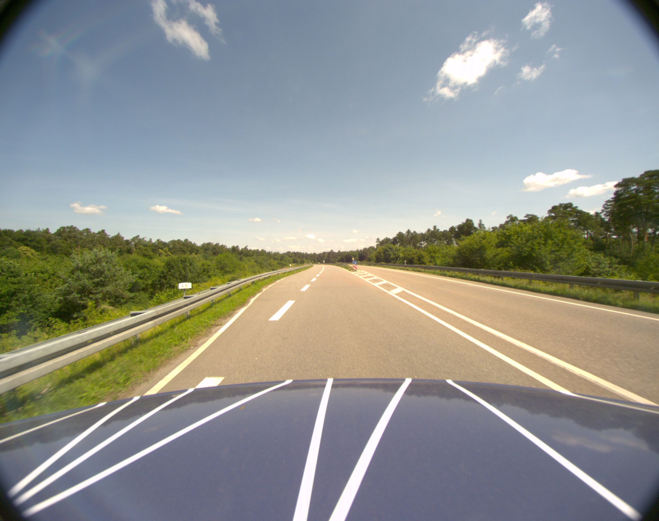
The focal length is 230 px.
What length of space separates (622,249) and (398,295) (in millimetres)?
57749

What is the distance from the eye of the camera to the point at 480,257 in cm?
2212

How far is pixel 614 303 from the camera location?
24.1ft

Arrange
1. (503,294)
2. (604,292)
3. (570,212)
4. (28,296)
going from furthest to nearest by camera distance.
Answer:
1. (570,212)
2. (28,296)
3. (503,294)
4. (604,292)

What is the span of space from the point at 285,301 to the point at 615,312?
10.5 meters

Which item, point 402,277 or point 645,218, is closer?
point 402,277

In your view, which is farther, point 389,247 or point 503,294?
point 389,247

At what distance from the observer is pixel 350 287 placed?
1406 cm

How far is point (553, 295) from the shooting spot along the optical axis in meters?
8.97

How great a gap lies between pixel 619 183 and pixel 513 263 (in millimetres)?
53109

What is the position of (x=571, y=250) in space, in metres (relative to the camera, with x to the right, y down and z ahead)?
(17.98, -0.94, 17.28)

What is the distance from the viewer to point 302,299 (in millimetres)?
10167

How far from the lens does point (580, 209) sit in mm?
67380

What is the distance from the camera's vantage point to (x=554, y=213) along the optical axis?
2424 inches

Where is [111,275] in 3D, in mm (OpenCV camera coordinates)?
(-22744, 1328, 23964)

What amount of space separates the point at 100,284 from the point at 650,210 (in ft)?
278

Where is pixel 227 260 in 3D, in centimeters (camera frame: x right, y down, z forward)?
(-3346, -68, 7484)

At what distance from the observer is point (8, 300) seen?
60.4 feet

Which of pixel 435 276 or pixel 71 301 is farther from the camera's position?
pixel 71 301

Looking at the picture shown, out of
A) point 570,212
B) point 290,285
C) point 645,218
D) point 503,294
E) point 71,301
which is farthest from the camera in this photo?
point 570,212

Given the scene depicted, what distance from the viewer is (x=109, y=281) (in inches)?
980

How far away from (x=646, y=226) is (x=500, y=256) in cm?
4868

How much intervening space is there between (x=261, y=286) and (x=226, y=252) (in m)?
72.8
